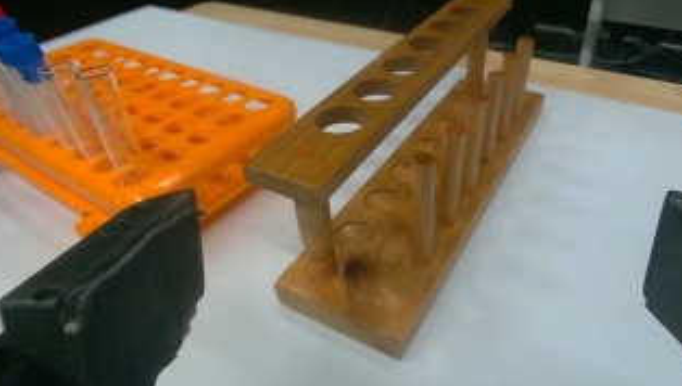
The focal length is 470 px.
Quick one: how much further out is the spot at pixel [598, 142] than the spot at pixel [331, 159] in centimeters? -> 13.5
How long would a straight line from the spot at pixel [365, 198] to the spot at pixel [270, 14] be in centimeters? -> 46.7
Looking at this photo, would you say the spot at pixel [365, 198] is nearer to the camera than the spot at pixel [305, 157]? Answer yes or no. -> no
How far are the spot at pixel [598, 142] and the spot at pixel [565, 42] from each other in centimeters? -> 184.4
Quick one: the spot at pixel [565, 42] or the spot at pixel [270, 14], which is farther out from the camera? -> spot at pixel [565, 42]
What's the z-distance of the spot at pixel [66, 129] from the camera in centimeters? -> 25.2
